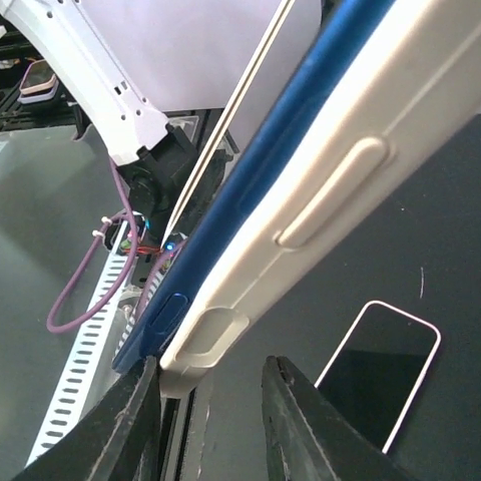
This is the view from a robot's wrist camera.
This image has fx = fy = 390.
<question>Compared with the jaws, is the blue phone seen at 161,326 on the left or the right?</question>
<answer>left</answer>
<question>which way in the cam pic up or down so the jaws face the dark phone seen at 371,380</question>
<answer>down</answer>
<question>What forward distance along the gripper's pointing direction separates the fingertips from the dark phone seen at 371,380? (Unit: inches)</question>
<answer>about 7.9 inches</answer>
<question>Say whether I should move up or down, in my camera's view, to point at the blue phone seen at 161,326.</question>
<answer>up</answer>
